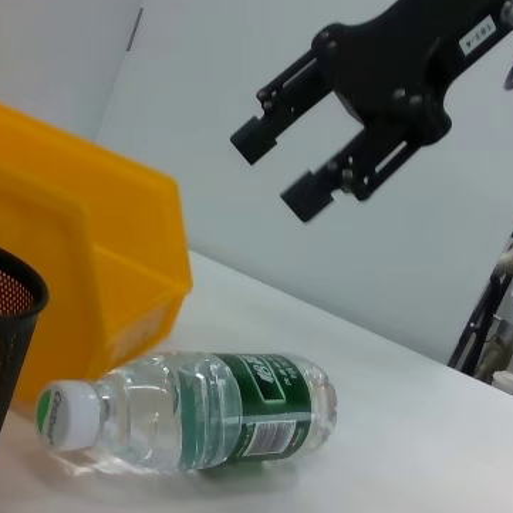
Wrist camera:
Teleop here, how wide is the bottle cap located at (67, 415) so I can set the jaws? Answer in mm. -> Approx. 30 millimeters.
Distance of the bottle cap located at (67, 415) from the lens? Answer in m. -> Approx. 0.377 meters.
